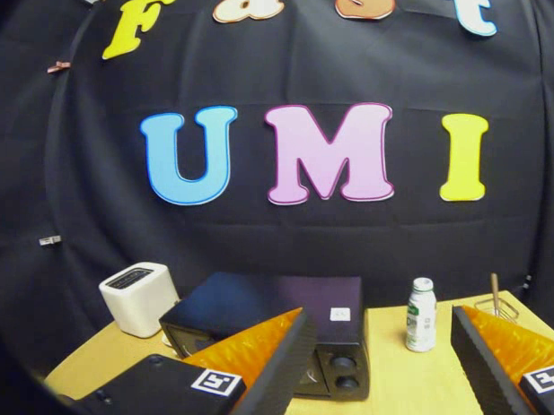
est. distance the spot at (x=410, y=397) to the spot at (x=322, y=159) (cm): 72.9
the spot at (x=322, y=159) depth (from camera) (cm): 84.9
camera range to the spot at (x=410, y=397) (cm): 35.8
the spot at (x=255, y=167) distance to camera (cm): 88.3
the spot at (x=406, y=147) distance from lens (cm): 81.0
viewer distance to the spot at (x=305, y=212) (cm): 87.9
